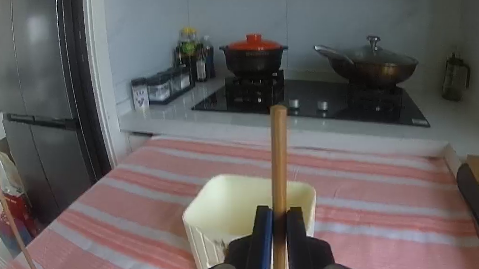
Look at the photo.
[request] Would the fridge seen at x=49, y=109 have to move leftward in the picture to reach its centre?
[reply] no
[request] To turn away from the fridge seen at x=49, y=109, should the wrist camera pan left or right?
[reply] right
